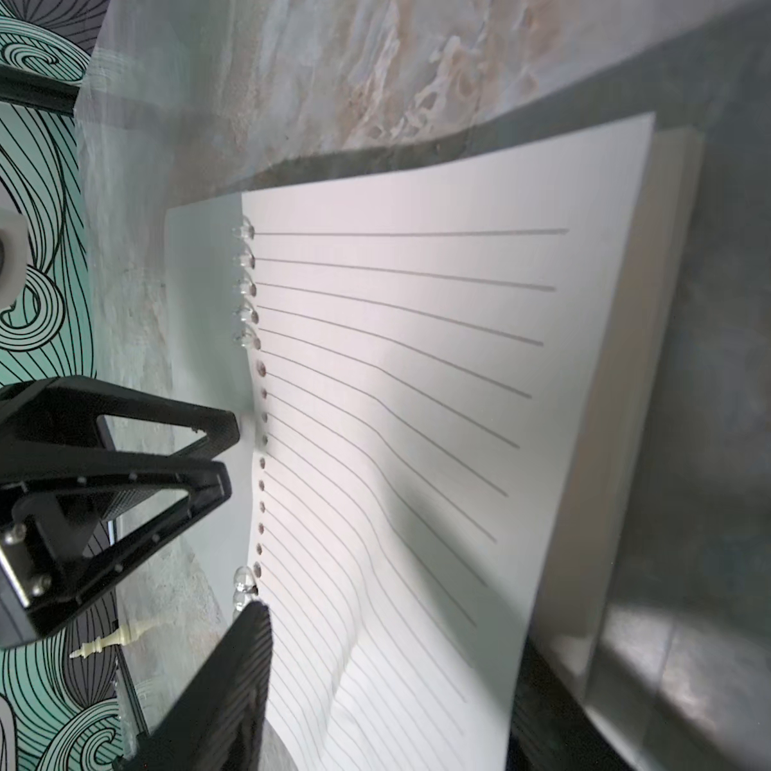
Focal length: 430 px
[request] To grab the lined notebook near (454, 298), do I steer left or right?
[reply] right
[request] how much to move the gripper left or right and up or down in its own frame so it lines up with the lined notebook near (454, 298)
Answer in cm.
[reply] 2.0 to the right, 6.0 up
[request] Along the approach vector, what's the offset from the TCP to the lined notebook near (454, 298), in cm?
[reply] 3.3
